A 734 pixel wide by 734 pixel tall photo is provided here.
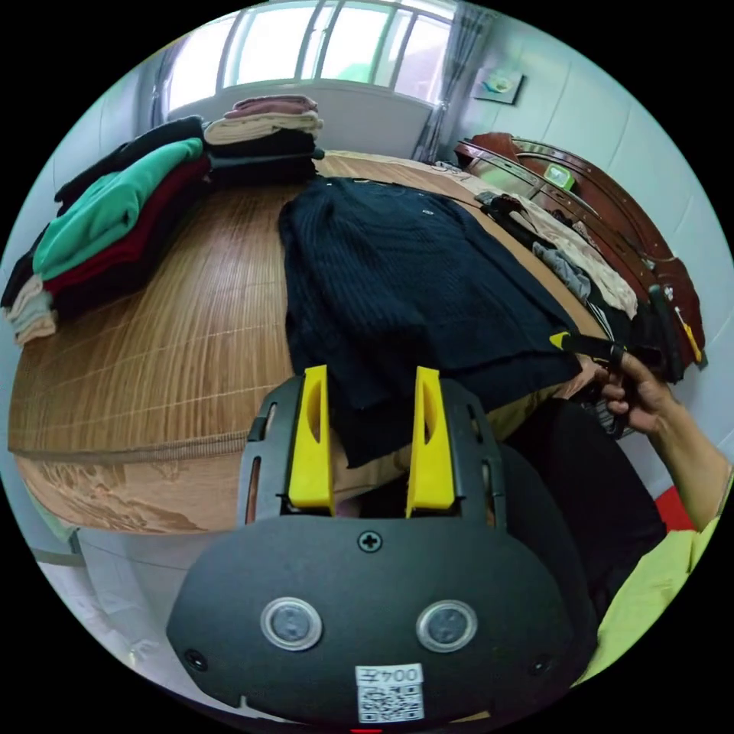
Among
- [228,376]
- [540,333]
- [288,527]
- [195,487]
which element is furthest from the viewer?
[540,333]

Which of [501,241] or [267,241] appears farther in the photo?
[501,241]

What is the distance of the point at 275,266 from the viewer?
0.955ft

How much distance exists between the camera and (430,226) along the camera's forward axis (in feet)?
1.50

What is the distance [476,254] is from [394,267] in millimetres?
260

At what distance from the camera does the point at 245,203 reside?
411 millimetres

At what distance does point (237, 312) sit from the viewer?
0.778 ft

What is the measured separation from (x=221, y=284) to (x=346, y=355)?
227mm

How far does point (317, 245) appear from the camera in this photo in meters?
0.29

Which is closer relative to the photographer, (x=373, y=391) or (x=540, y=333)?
(x=373, y=391)

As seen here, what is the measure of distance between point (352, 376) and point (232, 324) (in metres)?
0.16

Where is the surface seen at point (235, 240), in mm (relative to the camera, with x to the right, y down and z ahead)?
(-256, -255, 316)

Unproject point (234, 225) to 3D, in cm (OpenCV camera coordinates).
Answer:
(-29.2, -32.1, 34.5)

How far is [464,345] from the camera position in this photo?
26.2 centimetres

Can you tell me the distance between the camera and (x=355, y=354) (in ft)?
0.73

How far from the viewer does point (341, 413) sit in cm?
19.6

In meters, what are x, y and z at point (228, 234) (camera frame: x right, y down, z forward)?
(-0.286, -0.284, 0.326)

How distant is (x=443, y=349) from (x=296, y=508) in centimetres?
23.6

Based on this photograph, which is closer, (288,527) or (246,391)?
(288,527)

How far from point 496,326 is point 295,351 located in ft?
0.94

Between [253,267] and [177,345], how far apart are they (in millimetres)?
165

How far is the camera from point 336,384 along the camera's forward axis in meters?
0.21

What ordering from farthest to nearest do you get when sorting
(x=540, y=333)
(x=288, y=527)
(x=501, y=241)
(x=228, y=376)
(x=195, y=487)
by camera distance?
(x=501, y=241)
(x=540, y=333)
(x=228, y=376)
(x=195, y=487)
(x=288, y=527)
